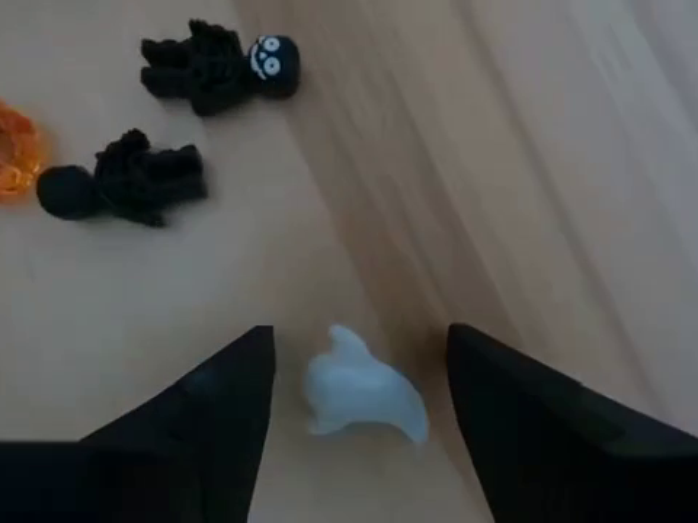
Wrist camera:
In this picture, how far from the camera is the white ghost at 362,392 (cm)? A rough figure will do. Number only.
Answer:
11
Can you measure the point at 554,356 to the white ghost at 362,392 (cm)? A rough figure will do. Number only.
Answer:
5
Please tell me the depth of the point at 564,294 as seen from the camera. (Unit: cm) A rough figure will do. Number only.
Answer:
11
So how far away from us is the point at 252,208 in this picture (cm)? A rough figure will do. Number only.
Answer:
11
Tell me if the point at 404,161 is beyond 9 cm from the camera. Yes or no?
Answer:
yes
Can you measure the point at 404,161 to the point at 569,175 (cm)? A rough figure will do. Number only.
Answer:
4
